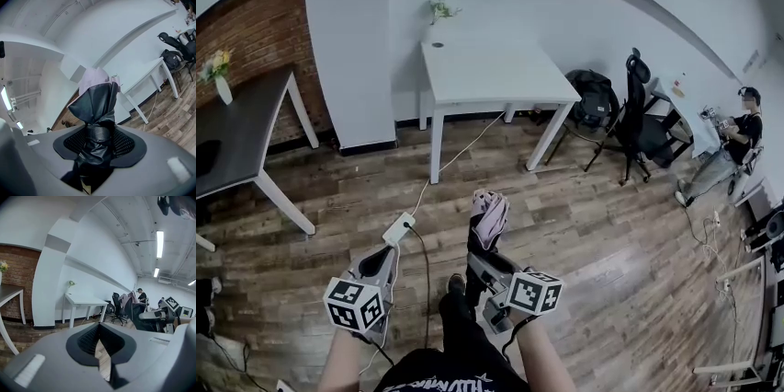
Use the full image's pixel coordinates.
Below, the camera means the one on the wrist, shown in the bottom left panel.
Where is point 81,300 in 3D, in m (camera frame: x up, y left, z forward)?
(-0.108, 0.267, 0.904)

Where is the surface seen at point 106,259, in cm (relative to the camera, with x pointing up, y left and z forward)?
(102.2, -25.3, 153.9)

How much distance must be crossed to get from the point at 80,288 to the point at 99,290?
646 mm

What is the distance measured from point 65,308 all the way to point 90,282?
89.2cm

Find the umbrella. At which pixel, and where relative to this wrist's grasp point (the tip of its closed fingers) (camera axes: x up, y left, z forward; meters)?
(130, 300), offset (0.022, -0.135, 0.129)

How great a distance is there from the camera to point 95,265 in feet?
4.370

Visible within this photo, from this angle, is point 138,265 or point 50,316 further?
point 138,265

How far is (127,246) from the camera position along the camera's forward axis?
1.997 m

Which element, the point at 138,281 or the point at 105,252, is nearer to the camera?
the point at 105,252

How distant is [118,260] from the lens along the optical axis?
1.930 m

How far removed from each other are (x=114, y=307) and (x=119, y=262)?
172.7 cm

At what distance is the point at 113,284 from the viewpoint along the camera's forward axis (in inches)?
88.76

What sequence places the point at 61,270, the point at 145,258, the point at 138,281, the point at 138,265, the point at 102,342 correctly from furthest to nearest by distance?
the point at 138,281 → the point at 138,265 → the point at 145,258 → the point at 61,270 → the point at 102,342

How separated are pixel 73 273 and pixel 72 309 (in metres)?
0.797

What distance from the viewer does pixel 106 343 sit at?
0.264 ft

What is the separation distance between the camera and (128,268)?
2.696 meters

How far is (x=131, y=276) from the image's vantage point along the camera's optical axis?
3.170 m

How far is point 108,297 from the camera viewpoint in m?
2.191
